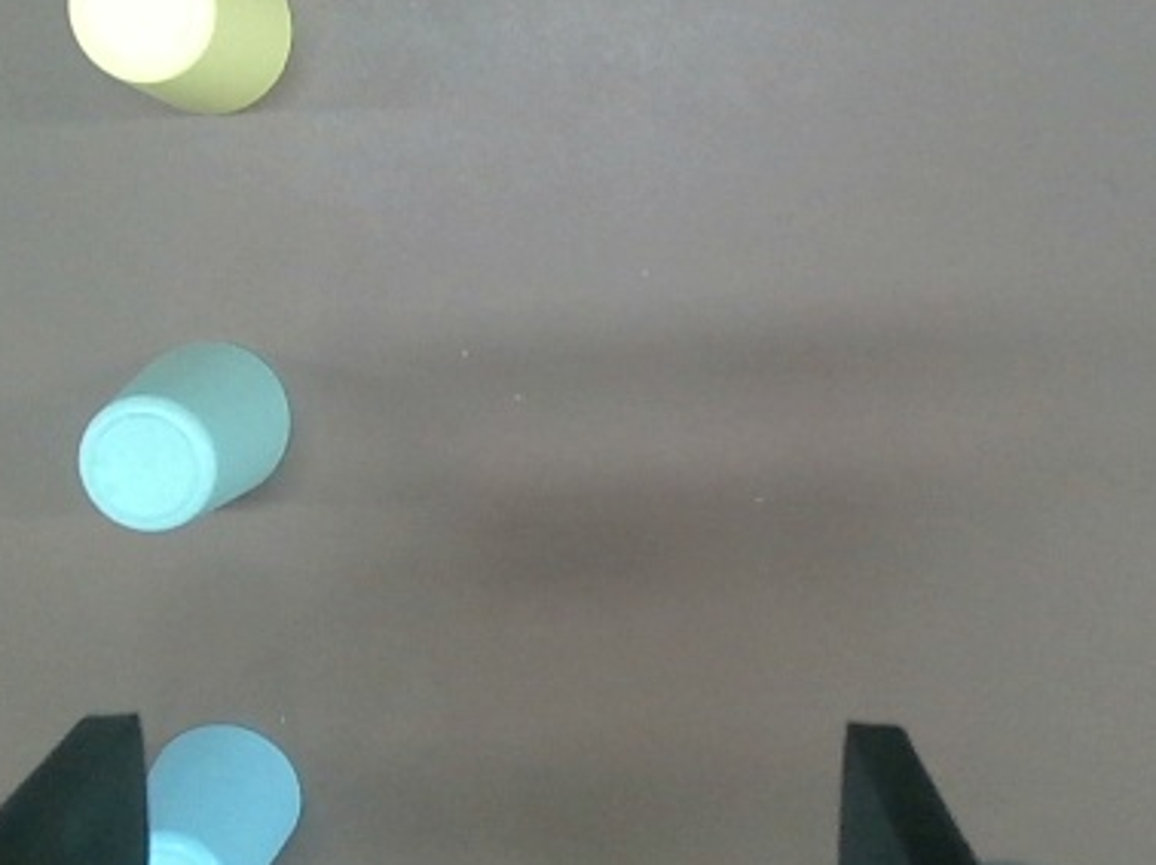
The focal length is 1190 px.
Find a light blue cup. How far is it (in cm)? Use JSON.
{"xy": [194, 435], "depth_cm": 47.3}
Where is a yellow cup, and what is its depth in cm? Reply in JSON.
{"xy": [181, 16], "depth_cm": 44.8}
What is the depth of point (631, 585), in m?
0.57
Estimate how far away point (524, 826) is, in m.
0.59
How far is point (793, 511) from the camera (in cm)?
56.2
